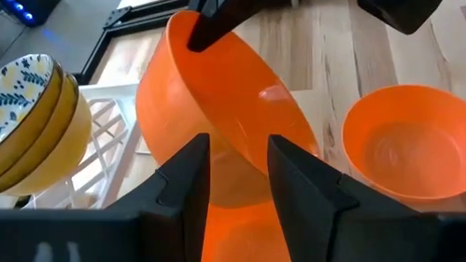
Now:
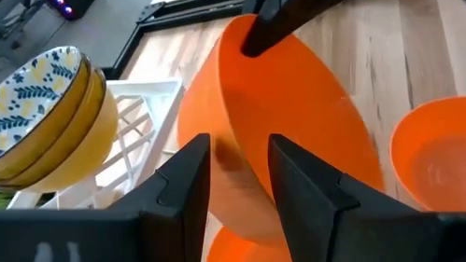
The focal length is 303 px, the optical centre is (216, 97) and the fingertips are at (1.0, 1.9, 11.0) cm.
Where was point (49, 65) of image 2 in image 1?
[20, 73]
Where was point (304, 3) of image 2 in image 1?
[241, 5]
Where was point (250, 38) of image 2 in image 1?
[194, 35]
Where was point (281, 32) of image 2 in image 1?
[221, 30]
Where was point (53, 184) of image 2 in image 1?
[30, 187]
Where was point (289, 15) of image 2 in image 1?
[227, 15]
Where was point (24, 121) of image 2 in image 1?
out of view
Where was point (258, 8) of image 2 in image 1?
[199, 10]
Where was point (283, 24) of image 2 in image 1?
[221, 23]
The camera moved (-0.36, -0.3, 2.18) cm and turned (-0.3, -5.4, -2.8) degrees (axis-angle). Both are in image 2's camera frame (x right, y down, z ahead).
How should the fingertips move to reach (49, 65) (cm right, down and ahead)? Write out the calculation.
Match in image 1: (20, 73)
Lens distortion: small, but the shift is too small to rely on once the turn is undone
Estimated depth: about 26.9 cm
Right of the camera = (x - centre x) * depth / focal length = (49 - 216) * 26.9 / 303 = -14.8 cm
Down from the camera = (y - centre y) * depth / focal length = (65 - 97) * 26.9 / 303 = -2.8 cm
Offset = (right, down, depth) - fingertips = (-14.8, -2.8, 26.9) - (1.0, 1.9, 11.0) = (-15.8, -4.7, 15.9) cm
Would the fingertips close on that exact spot? no
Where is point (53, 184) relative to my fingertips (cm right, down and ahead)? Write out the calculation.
Match in image 1: (30, 187)
Lens distortion: small, but the shift is too small to rely on once the turn is undone
Estimated depth: about 21.7 cm
Right of the camera = (x - centre x) * depth / focal length = (53 - 216) * 21.7 / 303 = -11.7 cm
Down from the camera = (y - centre y) * depth / focal length = (184 - 97) * 21.7 / 303 = 6.2 cm
Offset = (right, down, depth) - fingertips = (-11.7, 6.2, 21.7) - (1.0, 1.9, 11.0) = (-12.7, 4.3, 10.7) cm
Would the fingertips close on that exact spot? no
